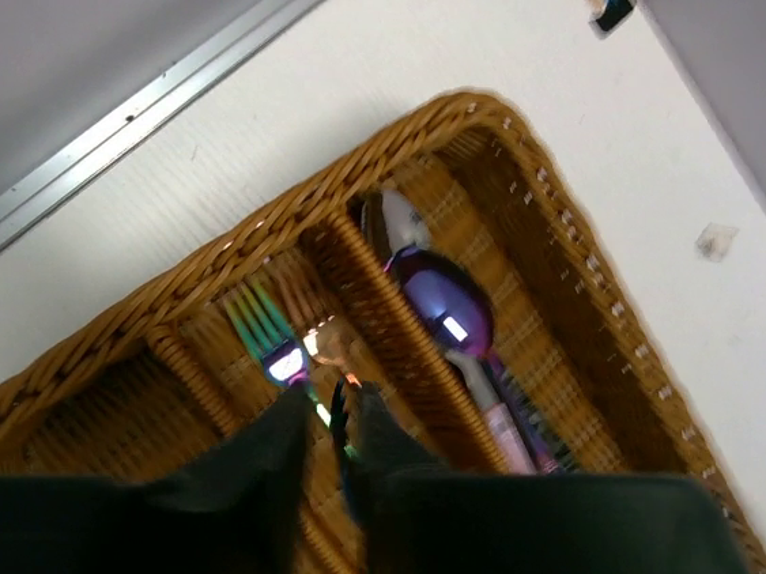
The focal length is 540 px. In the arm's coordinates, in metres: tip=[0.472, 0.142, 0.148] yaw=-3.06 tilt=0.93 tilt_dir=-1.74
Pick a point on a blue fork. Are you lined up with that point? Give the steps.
Blue fork: at (263, 329)
Going straight down, the gripper lands at: (266, 365)
Error right in the picture ≈ -0.003 m
Error up in the picture ≈ 0.018 m
Picture right, in the arm's axes = (cos(yaw), sin(yaw)) = (cos(-3.06), sin(-3.06)) = (-0.997, -0.082)
Picture up, in the arm's axes = (-sin(yaw), cos(yaw)) = (0.082, -0.997)
Move = error right × picture right + error up × picture up = -0.003 × (-0.997, -0.082) + 0.018 × (0.082, -0.997) = (0.004, -0.018) m
New position = tip + move = (0.472, 0.142) + (0.004, -0.018) = (0.476, 0.124) m
Distance to move = √(0.004² + (-0.018)²) = 0.018 m
Lined up (within 0.02 m)? 0.018 < 0.02, so yes
